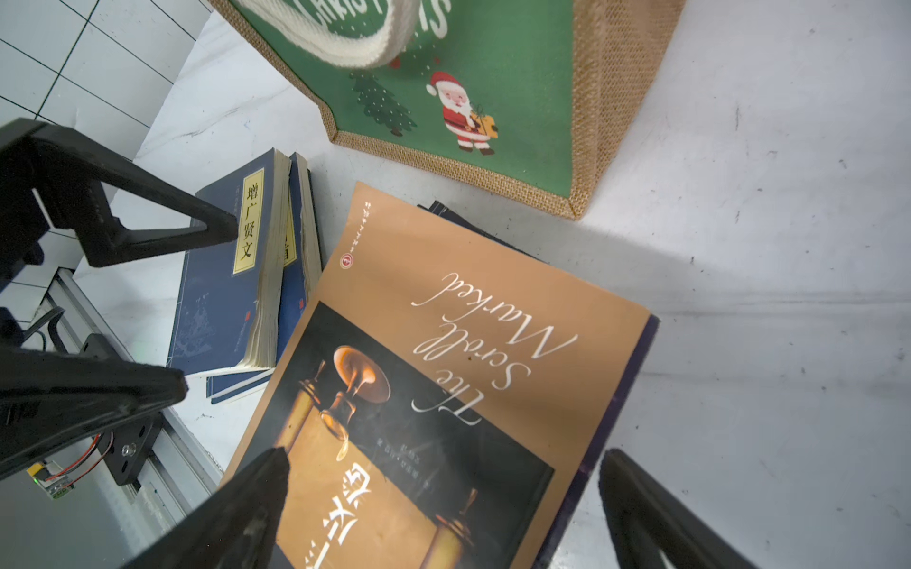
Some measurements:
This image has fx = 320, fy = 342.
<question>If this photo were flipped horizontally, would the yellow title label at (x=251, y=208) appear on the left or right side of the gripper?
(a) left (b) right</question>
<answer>(b) right</answer>
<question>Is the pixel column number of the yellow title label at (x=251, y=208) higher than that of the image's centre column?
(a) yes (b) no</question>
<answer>(b) no</answer>
